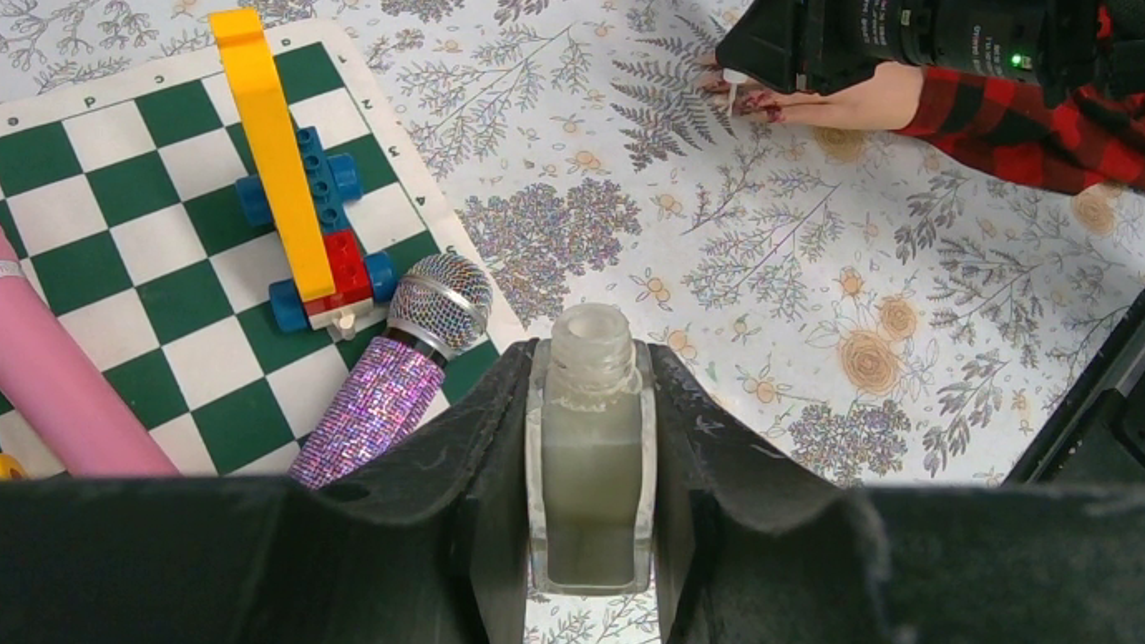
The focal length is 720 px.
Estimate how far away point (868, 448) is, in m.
0.427
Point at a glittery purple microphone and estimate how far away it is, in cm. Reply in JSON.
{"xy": [440, 311], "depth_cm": 35.0}
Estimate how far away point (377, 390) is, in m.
0.331
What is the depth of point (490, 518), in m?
0.080
